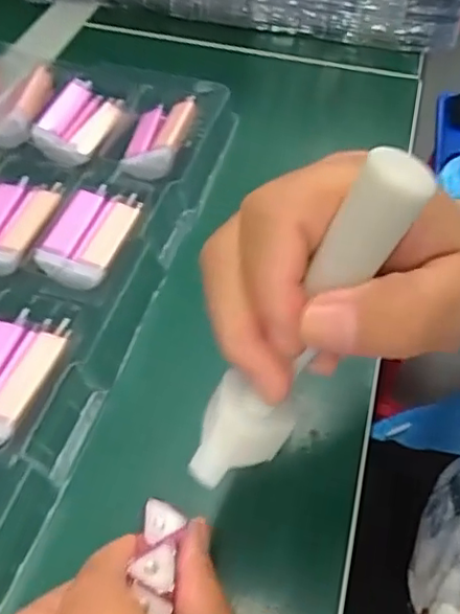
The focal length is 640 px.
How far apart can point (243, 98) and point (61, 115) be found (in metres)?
0.18

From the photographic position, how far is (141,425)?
1.139 feet

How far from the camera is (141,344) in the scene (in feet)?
1.19

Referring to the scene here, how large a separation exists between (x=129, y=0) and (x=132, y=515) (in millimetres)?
456

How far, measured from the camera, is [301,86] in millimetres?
554

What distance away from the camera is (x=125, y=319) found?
359 millimetres

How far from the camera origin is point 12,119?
0.44 metres

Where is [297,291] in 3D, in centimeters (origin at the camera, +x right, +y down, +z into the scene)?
(1.9, -0.5, 17.8)

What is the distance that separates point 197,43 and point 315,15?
0.11m

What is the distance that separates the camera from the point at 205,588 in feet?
0.77

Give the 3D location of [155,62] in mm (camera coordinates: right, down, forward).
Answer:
(-68, -226, 575)

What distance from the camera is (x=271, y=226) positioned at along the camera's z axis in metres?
0.17

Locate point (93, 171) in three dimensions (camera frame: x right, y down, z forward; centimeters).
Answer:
(-8.8, -9.0, 41.9)

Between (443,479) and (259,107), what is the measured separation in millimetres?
363

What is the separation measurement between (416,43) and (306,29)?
0.10 meters

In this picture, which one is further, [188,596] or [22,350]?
[22,350]

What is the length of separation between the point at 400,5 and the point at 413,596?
0.44m

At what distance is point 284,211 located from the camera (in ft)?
0.56

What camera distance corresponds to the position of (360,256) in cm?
16.6
